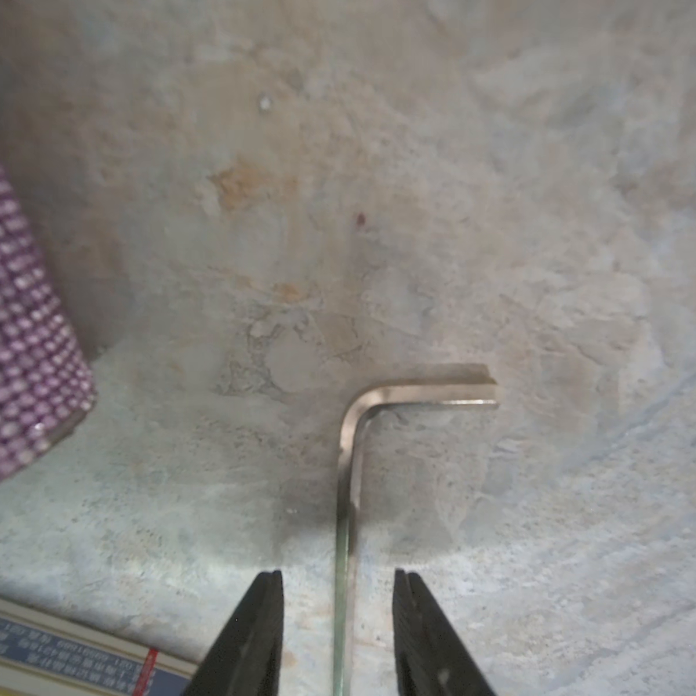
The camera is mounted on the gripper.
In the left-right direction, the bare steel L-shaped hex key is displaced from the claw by 1.9 centimetres right.
